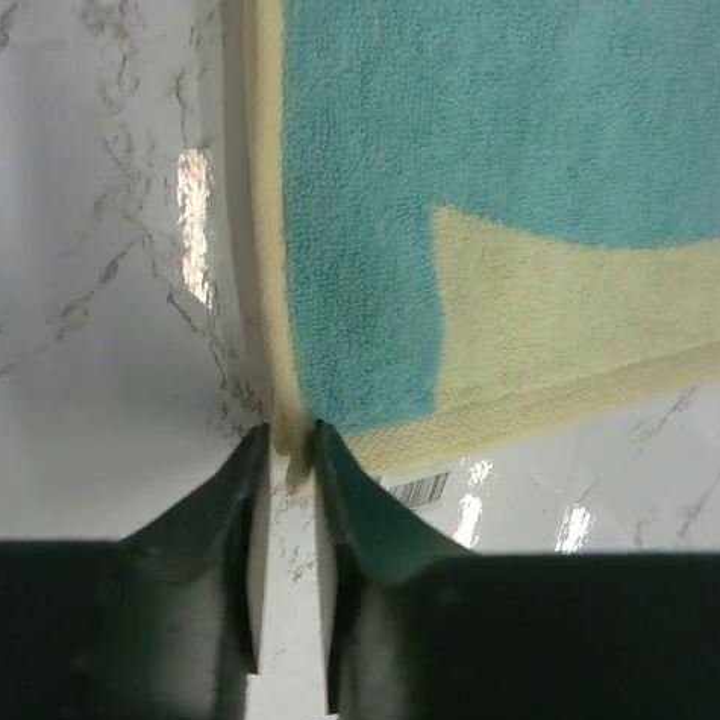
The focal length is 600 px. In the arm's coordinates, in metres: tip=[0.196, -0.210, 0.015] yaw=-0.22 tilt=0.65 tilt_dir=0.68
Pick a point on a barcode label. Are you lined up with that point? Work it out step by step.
Barcode label: at (417, 493)
Going straight down, the gripper lands at: (290, 440)
Offset right in the picture ≈ 0.049 m
Offset up in the picture ≈ -0.036 m
Picture right, in the arm's axes = (cos(yaw), sin(yaw)) = (cos(-0.22), sin(-0.22)) = (0.976, -0.218)
Picture up, in the arm's axes = (-sin(yaw), cos(yaw)) = (0.218, 0.976)
Move = offset right × picture right + offset up × picture up = 0.049 × (0.976, -0.218) + (-0.036) × (0.218, 0.976) = (0.040, -0.046) m
Target = tip + move = (0.196, -0.210) + (0.040, -0.046) = (0.236, -0.256) m
Distance to move = √(0.040² + (-0.046)²) = 0.061 m
Lined up (within 0.02 m)? 0.061 ≥ 0.02, so no
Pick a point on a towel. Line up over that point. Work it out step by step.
Towel: at (516, 193)
Going straight down, the gripper lands at: (290, 440)
Offset right in the picture ≈ 0.065 m
Offset up in the picture ≈ 0.058 m
Picture right, in the arm's axes = (cos(yaw), sin(yaw)) = (cos(-0.22), sin(-0.22)) = (0.976, -0.218)
Picture up, in the arm's axes = (-sin(yaw), cos(yaw)) = (0.218, 0.976)
Move = offset right × picture right + offset up × picture up = 0.065 × (0.976, -0.218) + 0.058 × (0.218, 0.976) = (0.076, 0.042) m
Target = tip + move = (0.196, -0.210) + (0.076, 0.042) = (0.272, -0.168) m
Distance to move = √(0.076² + 0.042²) = 0.087 m
Already lined up (within 0.02 m)? 0.087 ≥ 0.02, so no
